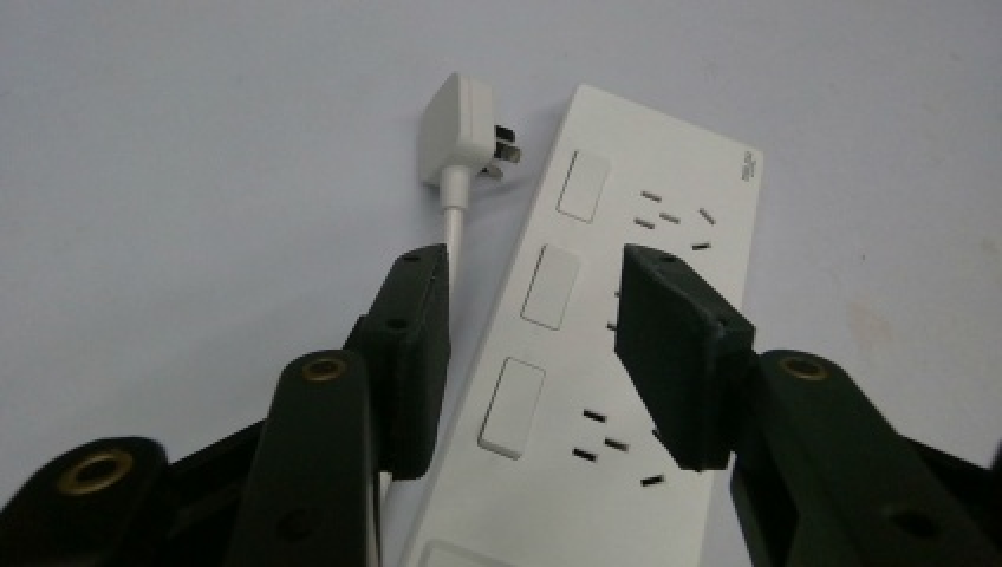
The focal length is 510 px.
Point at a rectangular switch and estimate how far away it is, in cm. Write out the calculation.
Pixel: (521, 381)
Endpoints: (499, 451), (527, 363)
Size in the image = √((527 − 499)² + (451 − 363)²) = 92 px
True size ≈ 2.8 cm
Distance from the camera = focal length × true size ÷ size in the image = 510 × 2.8 ÷ 92 = 15.5 cm
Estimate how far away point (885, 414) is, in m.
0.203
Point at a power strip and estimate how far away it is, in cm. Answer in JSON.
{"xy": [561, 490], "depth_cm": 15.4}
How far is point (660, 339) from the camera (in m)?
0.093
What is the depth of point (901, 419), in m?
0.204
